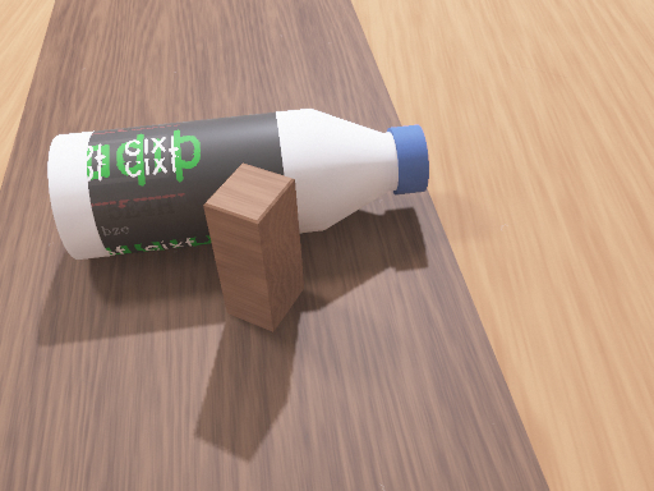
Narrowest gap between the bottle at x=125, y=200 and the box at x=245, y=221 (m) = 0.005
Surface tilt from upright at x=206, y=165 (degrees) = 54
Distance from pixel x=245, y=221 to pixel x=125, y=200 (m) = 0.065
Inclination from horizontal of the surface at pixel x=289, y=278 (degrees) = 90
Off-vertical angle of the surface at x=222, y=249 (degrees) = 0
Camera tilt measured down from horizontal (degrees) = 46
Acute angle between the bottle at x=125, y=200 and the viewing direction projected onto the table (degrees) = 84
